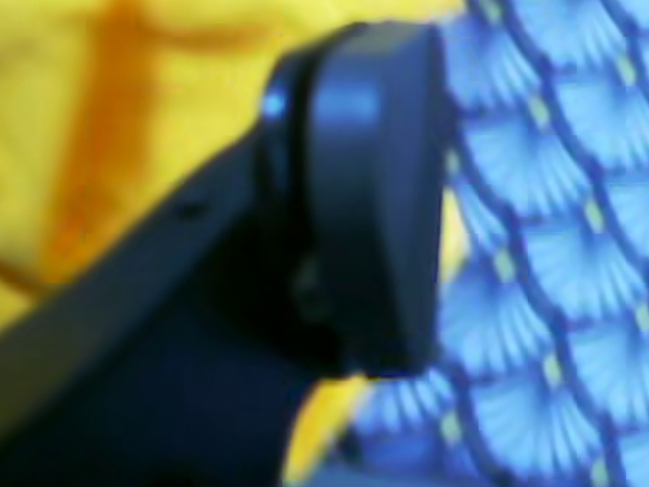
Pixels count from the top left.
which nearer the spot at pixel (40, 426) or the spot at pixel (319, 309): the spot at pixel (40, 426)
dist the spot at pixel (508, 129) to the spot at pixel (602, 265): 41 mm
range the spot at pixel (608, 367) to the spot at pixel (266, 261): 134 mm
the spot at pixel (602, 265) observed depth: 200 mm
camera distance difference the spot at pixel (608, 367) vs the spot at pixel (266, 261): 109 mm
